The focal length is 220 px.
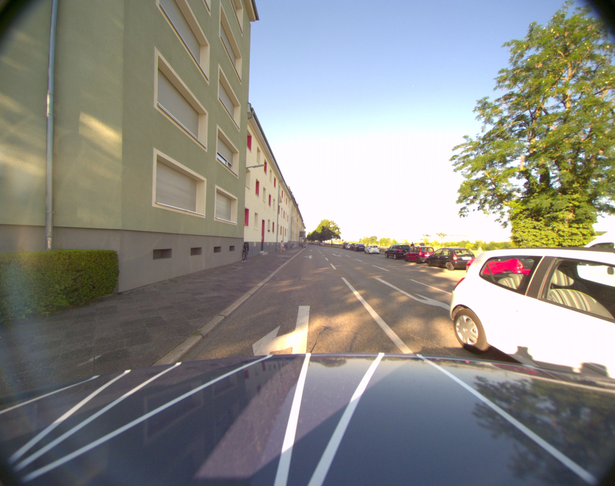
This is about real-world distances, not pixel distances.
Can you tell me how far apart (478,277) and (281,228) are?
33.2 meters

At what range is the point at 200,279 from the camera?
8.46 meters

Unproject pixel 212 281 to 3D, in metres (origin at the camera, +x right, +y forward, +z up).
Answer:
(-3.70, 8.35, -1.38)

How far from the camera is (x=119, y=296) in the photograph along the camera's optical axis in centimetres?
545

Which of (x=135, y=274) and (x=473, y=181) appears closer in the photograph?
(x=135, y=274)

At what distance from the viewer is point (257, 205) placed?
763 inches

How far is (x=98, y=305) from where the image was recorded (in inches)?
191

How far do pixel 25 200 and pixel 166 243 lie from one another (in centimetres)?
306

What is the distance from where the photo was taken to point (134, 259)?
587cm

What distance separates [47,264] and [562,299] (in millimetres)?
7345

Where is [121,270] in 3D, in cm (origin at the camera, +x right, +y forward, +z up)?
(-475, 549, -64)

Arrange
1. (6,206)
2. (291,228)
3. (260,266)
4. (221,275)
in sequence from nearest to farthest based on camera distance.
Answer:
(6,206)
(221,275)
(260,266)
(291,228)

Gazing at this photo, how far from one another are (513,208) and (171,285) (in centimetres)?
2092

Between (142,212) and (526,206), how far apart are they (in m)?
21.5

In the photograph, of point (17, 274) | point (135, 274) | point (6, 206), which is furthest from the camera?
point (135, 274)

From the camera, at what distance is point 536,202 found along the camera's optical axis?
13308 millimetres

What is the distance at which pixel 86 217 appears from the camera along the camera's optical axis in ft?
16.2

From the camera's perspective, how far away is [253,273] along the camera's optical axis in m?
10.8

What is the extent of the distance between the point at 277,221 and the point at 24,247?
85.7ft

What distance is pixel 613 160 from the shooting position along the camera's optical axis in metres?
11.4

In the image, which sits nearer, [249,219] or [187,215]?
[187,215]

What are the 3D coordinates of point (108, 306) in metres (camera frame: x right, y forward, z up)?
(-4.56, 4.91, -1.40)

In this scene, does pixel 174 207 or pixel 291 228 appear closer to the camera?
pixel 174 207
